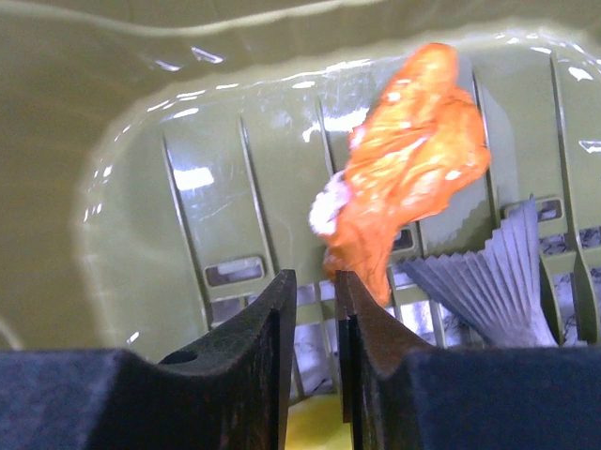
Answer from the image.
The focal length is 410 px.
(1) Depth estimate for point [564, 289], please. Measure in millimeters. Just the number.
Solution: 162
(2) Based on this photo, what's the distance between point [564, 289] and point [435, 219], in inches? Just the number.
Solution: 2.5
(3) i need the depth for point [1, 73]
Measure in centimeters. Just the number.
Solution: 10.9
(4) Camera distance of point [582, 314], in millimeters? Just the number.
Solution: 160
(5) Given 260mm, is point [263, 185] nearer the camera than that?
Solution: yes
